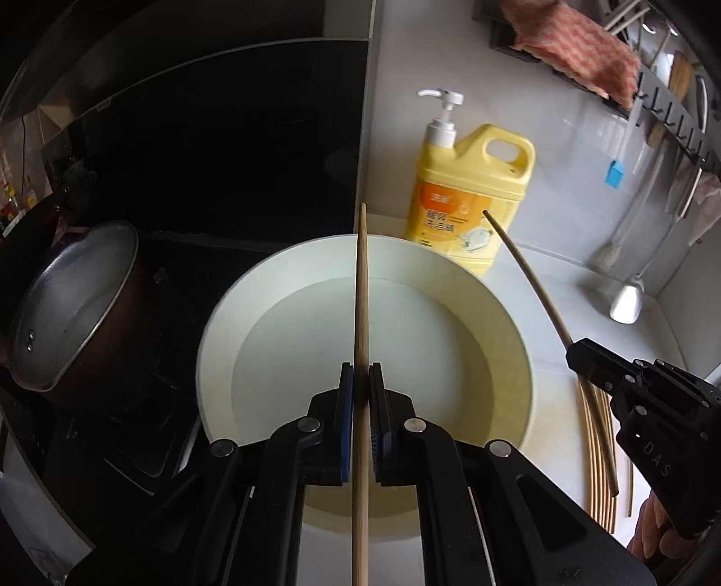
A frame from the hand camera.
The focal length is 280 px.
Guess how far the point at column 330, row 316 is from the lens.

Depth: 29.4 centimeters.

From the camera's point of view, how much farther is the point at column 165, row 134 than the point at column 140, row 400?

The gap is 8.7 centimeters.

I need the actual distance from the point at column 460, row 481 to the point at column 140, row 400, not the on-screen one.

It's about 26.1 centimeters.

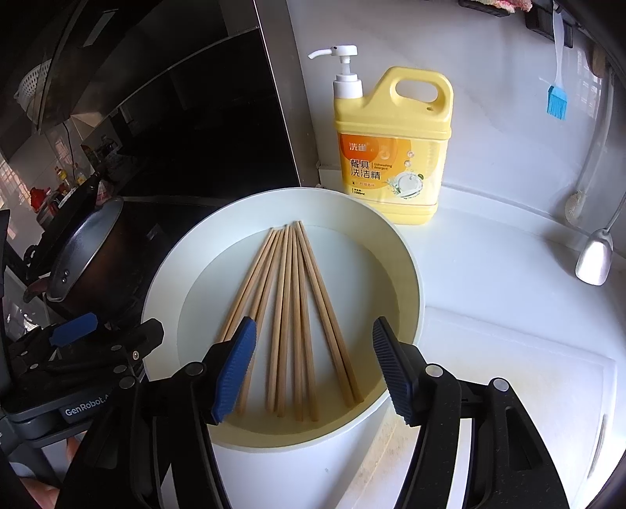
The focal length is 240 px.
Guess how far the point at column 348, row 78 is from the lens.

Depth: 20.1 centimeters.

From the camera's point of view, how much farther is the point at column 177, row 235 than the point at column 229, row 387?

The gap is 34.7 centimeters.

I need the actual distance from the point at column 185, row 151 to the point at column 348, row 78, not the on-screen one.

It's about 32.2 centimeters.

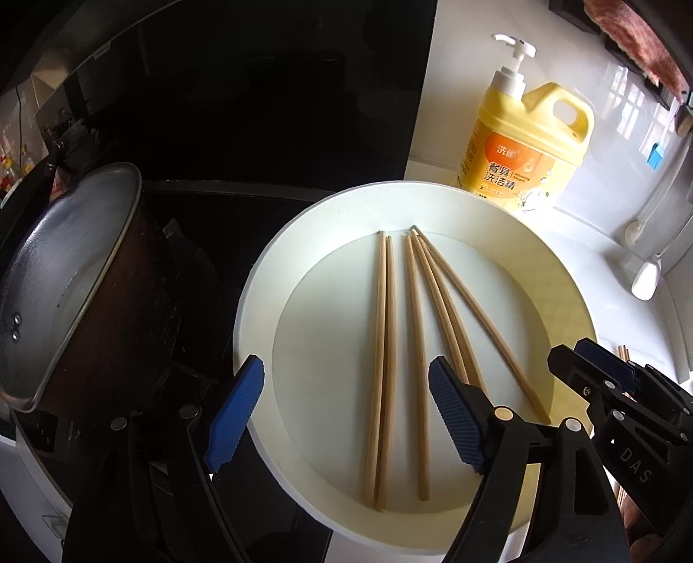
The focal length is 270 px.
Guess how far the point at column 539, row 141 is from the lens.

Depth: 18.3 centimeters.

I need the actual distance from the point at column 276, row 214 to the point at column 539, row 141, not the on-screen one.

It's about 30.9 centimeters.

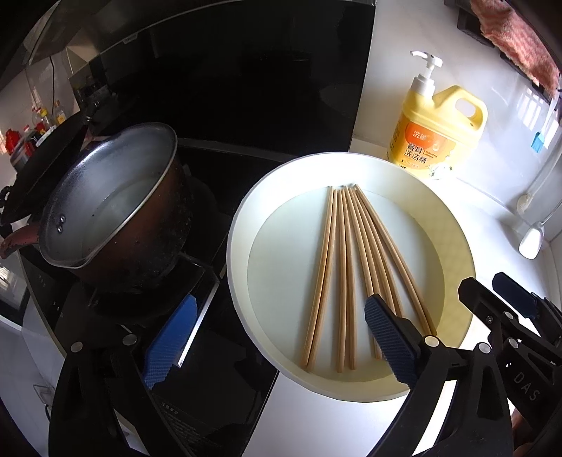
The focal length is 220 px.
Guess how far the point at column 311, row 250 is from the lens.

Depth: 25.2 centimeters.

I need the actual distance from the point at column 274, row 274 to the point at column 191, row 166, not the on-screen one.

It's about 27.4 centimeters.

